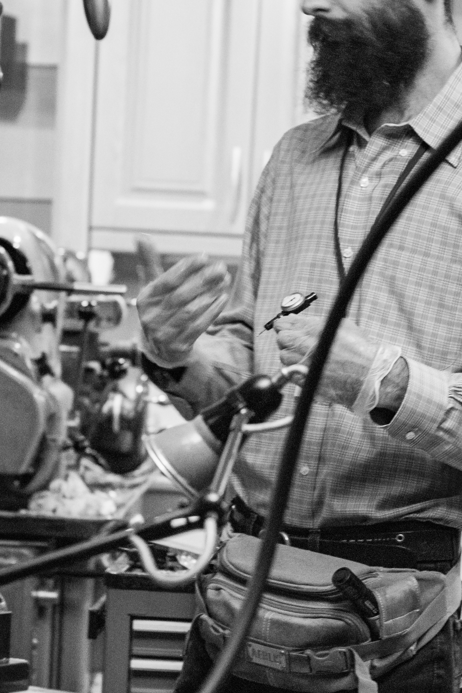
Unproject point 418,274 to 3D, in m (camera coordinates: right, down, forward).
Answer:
(0.21, -0.08, 1.68)

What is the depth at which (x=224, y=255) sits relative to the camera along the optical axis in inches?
145

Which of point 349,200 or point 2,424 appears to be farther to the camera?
point 2,424

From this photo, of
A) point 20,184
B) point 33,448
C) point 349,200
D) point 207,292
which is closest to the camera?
point 207,292

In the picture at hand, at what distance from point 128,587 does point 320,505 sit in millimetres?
590

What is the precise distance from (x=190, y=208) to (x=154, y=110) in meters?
0.25

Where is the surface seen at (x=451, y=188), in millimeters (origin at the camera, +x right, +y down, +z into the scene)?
(246, -176, 1693)

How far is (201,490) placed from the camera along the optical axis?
3.10ft

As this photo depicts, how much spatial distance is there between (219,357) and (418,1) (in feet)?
1.55

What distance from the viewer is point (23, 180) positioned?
12.6 ft

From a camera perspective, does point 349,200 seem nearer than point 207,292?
No

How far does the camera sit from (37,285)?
2545mm

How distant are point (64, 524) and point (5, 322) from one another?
14.0 inches

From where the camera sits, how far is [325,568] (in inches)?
61.9

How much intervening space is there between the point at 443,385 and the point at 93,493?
1461 mm

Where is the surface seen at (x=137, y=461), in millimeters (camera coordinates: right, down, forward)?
(-184, 225, 2993)

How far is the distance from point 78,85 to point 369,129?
195cm

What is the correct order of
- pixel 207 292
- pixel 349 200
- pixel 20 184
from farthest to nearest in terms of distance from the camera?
pixel 20 184 > pixel 349 200 > pixel 207 292

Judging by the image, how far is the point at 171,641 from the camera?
86.5 inches

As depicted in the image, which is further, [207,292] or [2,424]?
[2,424]

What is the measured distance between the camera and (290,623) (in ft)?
5.03

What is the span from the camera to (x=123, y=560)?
7.39 feet

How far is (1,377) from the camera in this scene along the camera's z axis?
2.56 metres
